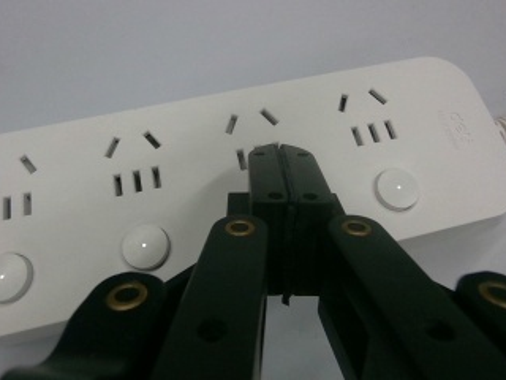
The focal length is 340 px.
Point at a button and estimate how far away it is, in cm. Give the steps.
Position in the image: (397, 193)
Endpoints: (375, 190), (418, 190)
Span in pixels = 418 - 375 = 43 px
True span ~ 1.5 cm
Distance = focal length * true span / span in pixels = 340 * 1.5 / 43 = 11.9 cm
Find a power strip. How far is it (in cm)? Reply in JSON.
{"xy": [71, 201], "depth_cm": 11.2}
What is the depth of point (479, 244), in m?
0.14
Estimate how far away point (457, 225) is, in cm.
11.3
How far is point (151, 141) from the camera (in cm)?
12.1
